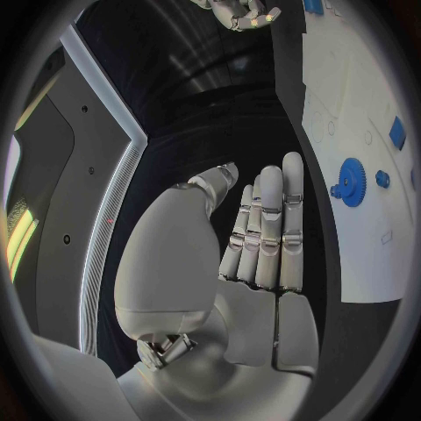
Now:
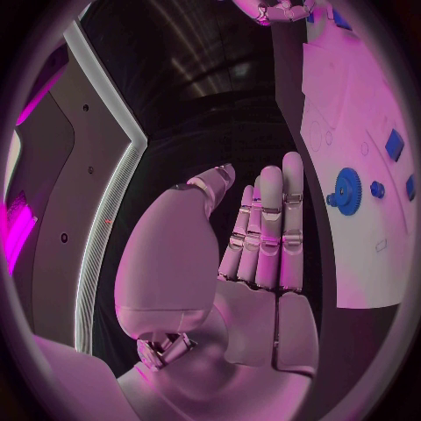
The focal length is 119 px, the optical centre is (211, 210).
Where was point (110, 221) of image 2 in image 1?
[112, 221]
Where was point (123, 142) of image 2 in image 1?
[123, 141]
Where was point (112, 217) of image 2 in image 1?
[114, 216]
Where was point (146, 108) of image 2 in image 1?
[146, 106]
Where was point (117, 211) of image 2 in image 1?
[119, 211]
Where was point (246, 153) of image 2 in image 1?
[247, 147]
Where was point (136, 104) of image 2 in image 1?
[135, 103]
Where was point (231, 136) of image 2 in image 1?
[232, 131]
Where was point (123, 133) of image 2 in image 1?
[123, 132]
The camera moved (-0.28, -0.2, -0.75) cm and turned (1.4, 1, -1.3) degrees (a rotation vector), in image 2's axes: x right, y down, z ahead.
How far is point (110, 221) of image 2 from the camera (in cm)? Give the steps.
Match in image 1: (112, 221)
Lens distortion: too large to triangulate
Depth ≈ 111.9 cm
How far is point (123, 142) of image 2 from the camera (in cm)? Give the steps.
Match in image 1: (123, 141)
Lens distortion: too large to triangulate
Depth ≈ 131.4 cm
